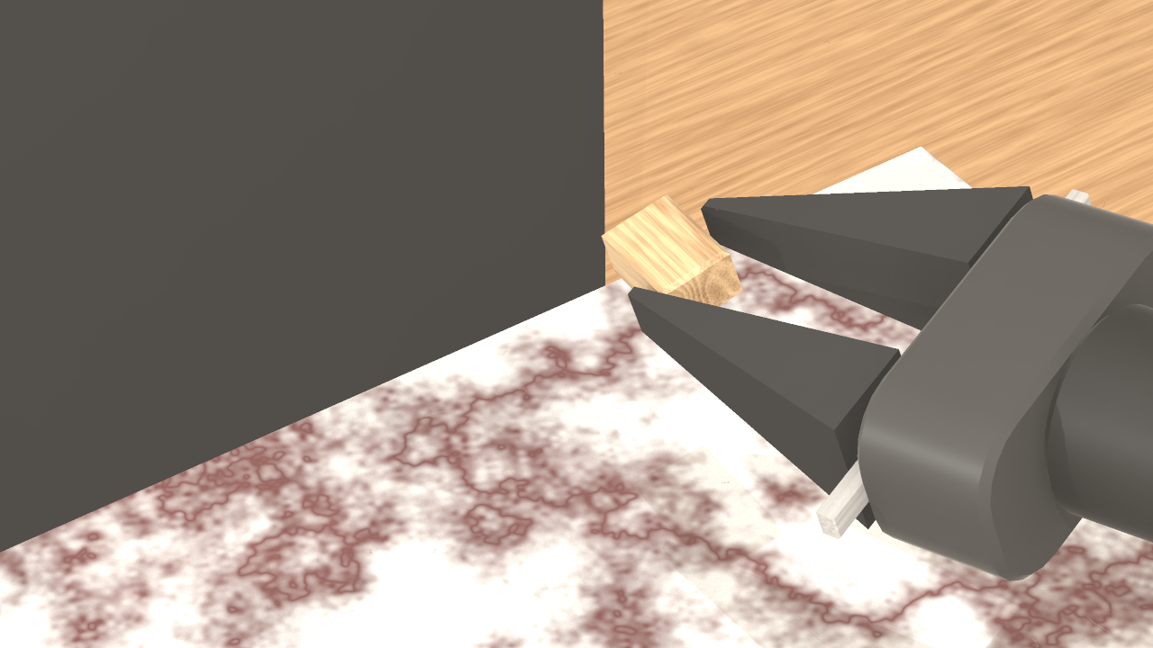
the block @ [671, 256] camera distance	109.6 centimeters
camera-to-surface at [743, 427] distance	139.7 centimeters
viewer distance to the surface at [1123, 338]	99.8 centimeters
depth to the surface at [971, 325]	101.8 centimeters
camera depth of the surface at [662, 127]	280.3 centimeters
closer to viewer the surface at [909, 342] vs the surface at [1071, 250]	the surface at [1071, 250]
